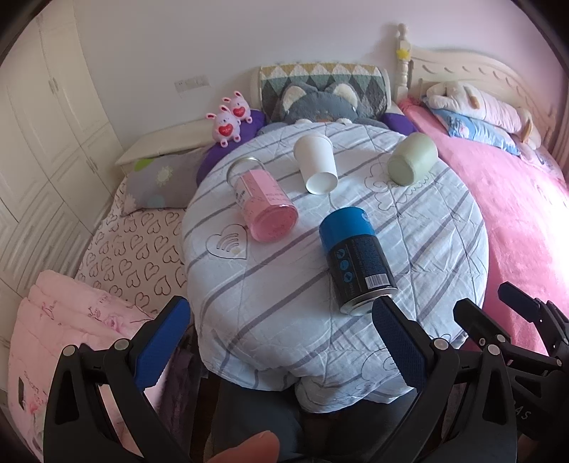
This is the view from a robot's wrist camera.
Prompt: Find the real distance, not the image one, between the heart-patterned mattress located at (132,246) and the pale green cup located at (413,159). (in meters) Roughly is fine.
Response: Roughly 1.16 meters in a straight line.

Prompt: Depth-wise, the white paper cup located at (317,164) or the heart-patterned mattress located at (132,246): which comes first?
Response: It's the white paper cup.

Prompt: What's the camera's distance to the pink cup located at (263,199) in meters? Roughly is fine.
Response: Depth: 0.27 meters.

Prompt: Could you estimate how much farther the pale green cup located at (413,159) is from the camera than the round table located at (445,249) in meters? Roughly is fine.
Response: Around 0.06 meters deeper.

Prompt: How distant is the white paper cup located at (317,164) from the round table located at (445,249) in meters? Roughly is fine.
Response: Approximately 0.23 meters.

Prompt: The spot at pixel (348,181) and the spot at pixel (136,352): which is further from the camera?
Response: That's the spot at pixel (348,181).

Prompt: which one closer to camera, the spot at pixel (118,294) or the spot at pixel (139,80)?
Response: The spot at pixel (118,294), I think.

